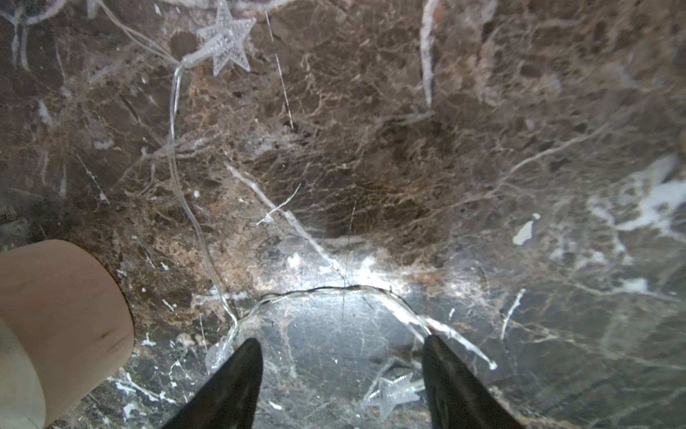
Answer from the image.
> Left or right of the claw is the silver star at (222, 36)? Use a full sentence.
Relative to my fingers, the silver star at (222, 36) is on my left.
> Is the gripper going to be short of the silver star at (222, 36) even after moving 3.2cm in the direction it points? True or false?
True.
